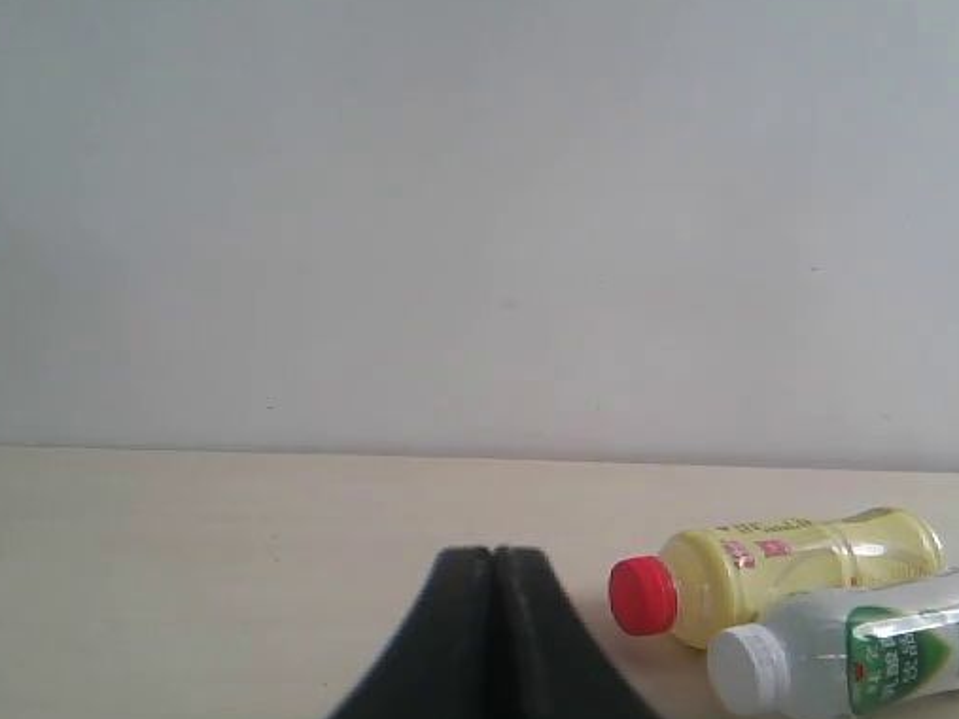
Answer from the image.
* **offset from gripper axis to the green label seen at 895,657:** Right 19.1 centimetres and down 21.3 centimetres.
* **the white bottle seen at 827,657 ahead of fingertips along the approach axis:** 26.0 centimetres.
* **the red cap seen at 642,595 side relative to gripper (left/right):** Right.
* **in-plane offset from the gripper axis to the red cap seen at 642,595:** Right 7.8 centimetres and down 21.2 centimetres.
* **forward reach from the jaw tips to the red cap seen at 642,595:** 31.7 centimetres.
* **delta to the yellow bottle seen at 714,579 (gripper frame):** Right 11.5 centimetres, down 20.3 centimetres and forward 31.8 centimetres.
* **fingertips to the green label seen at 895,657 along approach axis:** 26.8 centimetres.
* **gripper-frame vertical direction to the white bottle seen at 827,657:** Down.
